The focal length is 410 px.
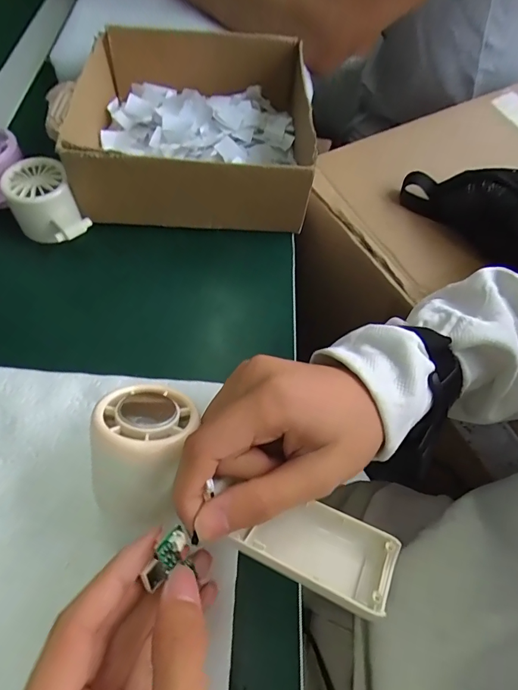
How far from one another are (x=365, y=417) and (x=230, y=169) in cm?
21.5

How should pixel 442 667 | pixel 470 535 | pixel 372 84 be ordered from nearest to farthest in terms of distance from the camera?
pixel 442 667 → pixel 470 535 → pixel 372 84

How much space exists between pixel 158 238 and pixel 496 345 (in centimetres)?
28.5

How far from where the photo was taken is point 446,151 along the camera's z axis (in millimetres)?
591

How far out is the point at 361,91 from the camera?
74.3 centimetres

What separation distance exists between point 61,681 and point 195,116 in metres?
0.425

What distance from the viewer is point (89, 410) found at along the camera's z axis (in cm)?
28.0

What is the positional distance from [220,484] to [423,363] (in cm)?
13.5

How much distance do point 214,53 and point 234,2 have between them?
0.410ft

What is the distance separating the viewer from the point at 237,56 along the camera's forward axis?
0.428 metres

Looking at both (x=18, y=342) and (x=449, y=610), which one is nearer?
(x=449, y=610)

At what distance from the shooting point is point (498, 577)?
0.908 ft

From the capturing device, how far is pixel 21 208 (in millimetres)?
331

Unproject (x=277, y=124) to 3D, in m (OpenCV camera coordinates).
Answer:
(0.019, -0.226, 0.422)

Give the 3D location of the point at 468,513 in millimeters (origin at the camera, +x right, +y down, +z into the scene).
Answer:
(156, 126, 309)

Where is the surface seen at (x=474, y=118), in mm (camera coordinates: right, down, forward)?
(277, -291, 530)

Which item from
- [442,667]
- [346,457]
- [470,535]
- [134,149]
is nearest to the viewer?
[346,457]

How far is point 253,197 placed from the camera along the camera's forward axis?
0.341m

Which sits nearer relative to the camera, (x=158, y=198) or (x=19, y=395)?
(x=19, y=395)

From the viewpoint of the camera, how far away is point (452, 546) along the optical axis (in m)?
0.303

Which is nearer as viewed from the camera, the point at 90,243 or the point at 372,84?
the point at 90,243

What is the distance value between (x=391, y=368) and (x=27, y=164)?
1.075ft

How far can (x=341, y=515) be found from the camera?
0.692 feet
